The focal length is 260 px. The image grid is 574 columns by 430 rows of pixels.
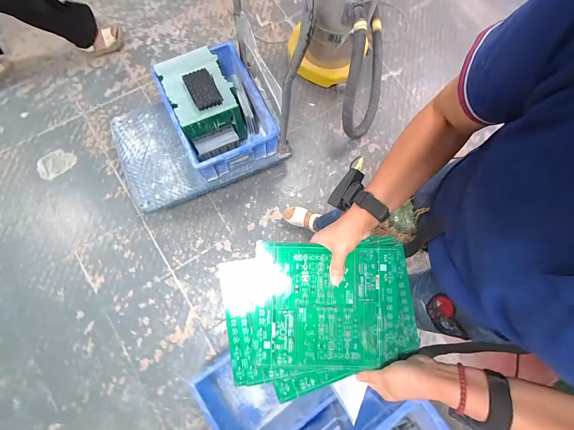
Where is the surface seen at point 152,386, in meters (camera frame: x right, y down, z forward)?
(-0.555, 0.708, 1.082)

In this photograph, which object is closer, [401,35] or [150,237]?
[150,237]

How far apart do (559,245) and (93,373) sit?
4.872ft

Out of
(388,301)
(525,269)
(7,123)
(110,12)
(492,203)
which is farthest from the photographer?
(110,12)

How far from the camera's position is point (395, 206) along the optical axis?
1.303 ft

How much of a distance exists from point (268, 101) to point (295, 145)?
0.812 feet

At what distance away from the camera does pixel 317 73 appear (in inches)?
54.33

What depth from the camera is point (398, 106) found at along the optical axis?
1.48 m

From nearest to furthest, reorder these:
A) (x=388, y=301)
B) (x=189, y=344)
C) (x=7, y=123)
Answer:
1. (x=388, y=301)
2. (x=189, y=344)
3. (x=7, y=123)

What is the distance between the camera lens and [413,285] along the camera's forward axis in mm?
672

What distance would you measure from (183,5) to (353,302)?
1962 millimetres

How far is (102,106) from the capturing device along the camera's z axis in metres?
1.39

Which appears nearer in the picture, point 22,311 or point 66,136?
point 22,311

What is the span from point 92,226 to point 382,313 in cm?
135.7

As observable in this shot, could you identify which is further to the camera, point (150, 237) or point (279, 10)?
point (279, 10)

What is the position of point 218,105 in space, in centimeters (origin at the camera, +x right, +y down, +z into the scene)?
(-26.4, -42.0, 101.0)

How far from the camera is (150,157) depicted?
116.6 cm

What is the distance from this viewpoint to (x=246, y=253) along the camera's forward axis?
1.24 m

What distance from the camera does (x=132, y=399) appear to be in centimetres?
107.3

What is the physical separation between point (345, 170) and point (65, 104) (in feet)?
5.02

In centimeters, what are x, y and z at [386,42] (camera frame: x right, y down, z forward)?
(58.7, -101.7, 154.7)

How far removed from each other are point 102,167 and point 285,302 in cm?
135.3

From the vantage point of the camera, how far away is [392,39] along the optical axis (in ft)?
5.09
